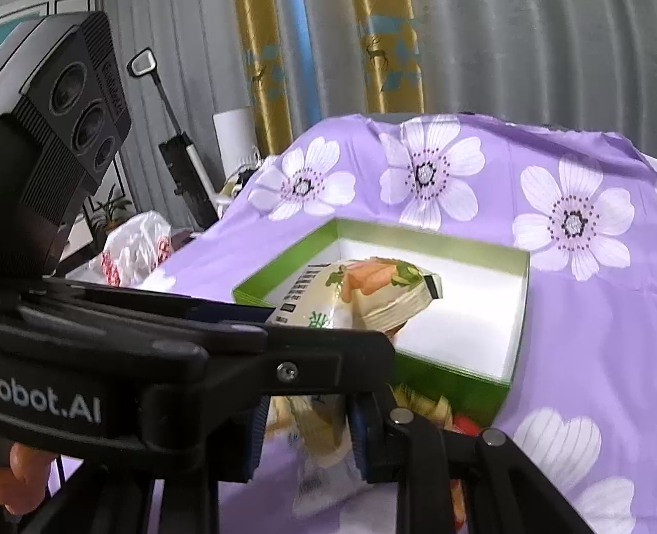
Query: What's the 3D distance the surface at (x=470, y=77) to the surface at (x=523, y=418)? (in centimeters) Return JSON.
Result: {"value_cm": 93.9}
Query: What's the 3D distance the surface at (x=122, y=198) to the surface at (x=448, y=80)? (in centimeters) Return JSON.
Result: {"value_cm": 233.5}
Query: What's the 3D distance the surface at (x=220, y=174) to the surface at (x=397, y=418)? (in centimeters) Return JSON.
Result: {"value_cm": 157.1}
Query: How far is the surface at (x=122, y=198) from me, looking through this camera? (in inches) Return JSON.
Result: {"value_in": 78.7}
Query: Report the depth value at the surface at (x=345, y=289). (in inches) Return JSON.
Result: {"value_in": 4.3}
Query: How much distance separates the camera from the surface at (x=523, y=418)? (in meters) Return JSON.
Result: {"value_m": 0.203}
